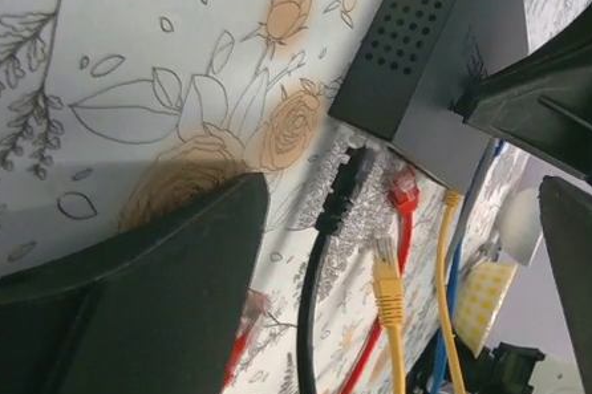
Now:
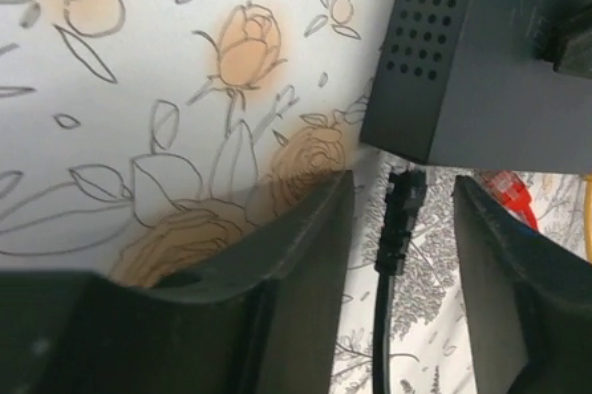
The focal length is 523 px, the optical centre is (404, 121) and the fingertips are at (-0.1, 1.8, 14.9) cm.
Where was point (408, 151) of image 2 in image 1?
[375, 129]
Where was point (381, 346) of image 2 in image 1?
[309, 301]
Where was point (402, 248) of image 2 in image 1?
[343, 214]
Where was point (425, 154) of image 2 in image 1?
[391, 134]
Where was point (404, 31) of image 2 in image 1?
[385, 31]
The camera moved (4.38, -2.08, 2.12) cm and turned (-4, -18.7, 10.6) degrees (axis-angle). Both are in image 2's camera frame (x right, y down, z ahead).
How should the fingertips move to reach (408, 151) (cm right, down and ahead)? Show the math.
In image 1: (375, 129)
Lens distortion: small
Corrected for the turn = (375, 129) rotated by (4, 18.7, -10.6) degrees = (547, 81)
Parallax in x = 547 - 408 = 139 px
Pixels from centre = 547 - 404 = 143 px
Depth = (focal length * move right - pixels from centre * move ahead) / parallax = (523 * 4.38 - 143 * 2.12) / 139 = (2290.74 - 303.16) / 139 = 1987.58 / 139 = 14.3 cm
Right of the camera = (x - centre x) * depth / focal length = (408 - 404) * 14.3 / 523 = 0.1 cm
Down from the camera = (y - centre y) * depth / focal length = (151 - 121) * 14.3 / 523 = 0.8 cm
Offset = (right, down, depth) - fingertips = (0.1, 0.8, 14.3) - (-0.1, 1.8, 14.9) = (0.2, -1.0, -0.6) cm
Would the fingertips close on that exact spot? maybe
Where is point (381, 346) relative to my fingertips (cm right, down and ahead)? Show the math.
In image 1: (309, 301)
Lens distortion: small
Corrected for the turn = (309, 301) rotated by (4, 18.7, -10.6) degrees = (512, 260)
Parallax in x = 512 - 381 = 131 px
Pixels from centre = 512 - 404 = 108 px
Depth = (focal length * move right - pixels from centre * move ahead) / parallax = (523 * 4.38 - 108 * 2.12) / 131 = (2290.74 - 228.96) / 131 = 2061.78 / 131 = 15.7 cm
Right of the camera = (x - centre x) * depth / focal length = (381 - 404) * 15.7 / 523 = -0.7 cm
Down from the camera = (y - centre y) * depth / focal length = (346 - 121) * 15.7 / 523 = 6.8 cm
Offset = (right, down, depth) - fingertips = (-0.7, 6.8, 15.7) - (-0.1, 1.8, 14.9) = (-0.6, 5.0, 0.8) cm
Would the fingertips close on that exact spot? no
